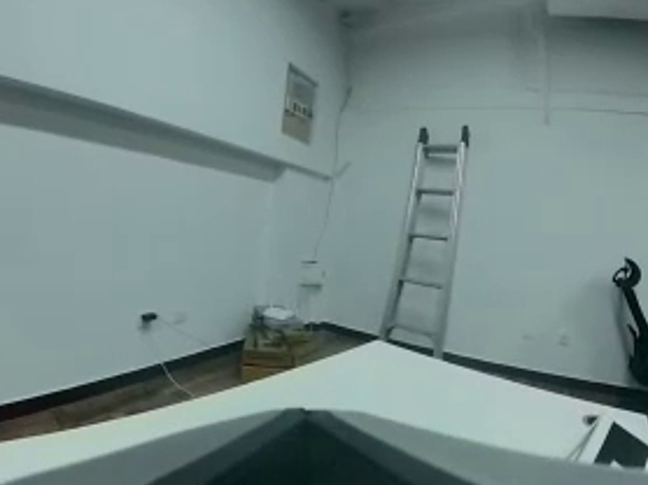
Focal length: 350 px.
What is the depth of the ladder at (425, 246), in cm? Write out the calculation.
Physical size: about 149.8 cm
Endpoints: (412, 335), (440, 146)
Size in pixels = sqrt((440 - 412)^2 + (335 - 146)^2) = 191 px
Distance = focal length * physical size / size in pixels = 350 * 149.8 / 191 = 274.5 cm
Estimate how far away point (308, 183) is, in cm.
290.2
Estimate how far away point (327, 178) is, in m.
3.07
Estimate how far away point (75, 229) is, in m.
1.46
